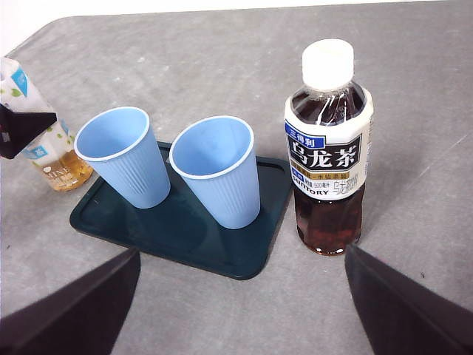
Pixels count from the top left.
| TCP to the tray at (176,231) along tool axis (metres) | 0.24 |
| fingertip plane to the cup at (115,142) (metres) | 0.29 |
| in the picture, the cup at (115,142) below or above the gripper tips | above |
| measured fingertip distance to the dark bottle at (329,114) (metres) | 0.13 |
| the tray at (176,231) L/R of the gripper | left |
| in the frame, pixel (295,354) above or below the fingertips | below |
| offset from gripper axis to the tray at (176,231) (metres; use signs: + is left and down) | [+0.08, +0.13] |
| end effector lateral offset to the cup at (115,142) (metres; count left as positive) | +0.15 |
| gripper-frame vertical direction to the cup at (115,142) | down |
